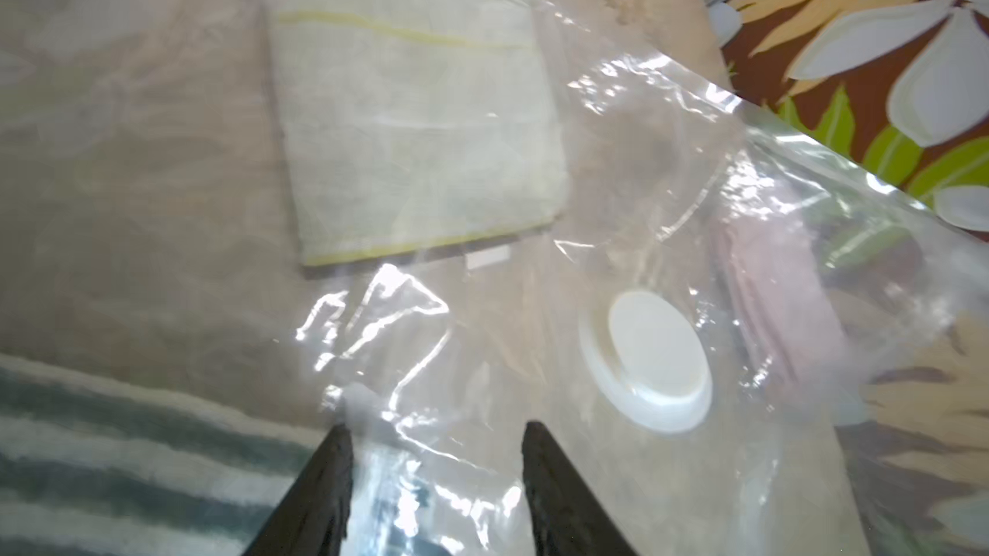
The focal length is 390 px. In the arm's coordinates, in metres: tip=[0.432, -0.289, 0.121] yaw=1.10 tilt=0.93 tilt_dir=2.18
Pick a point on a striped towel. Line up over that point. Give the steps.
Striped towel: pixel (56, 472)
Where the gripper would land: (327, 409)
Error right in the picture: about -0.087 m
Error up in the picture: about -0.013 m
Picture right, in the arm's axes = (cos(yaw), sin(yaw)) = (cos(1.10), sin(1.10)) = (0.454, 0.891)
Picture up, in the arm's axes = (-sin(yaw), cos(yaw)) = (-0.891, 0.454)
Move = error right * picture right + error up * picture up = -0.087 * (0.454, 0.891) + (-0.013) * (-0.891, 0.454) = (-0.028, -0.083) m
Target = tip + move = (0.432, -0.289) + (-0.028, -0.083) = (0.404, -0.372) m
Length of the move = sqrt((-0.028)^2 + (-0.083)^2) = 0.088 m
Lined up before the move (within 0.02 m)? 0.088 >= 0.02, so no
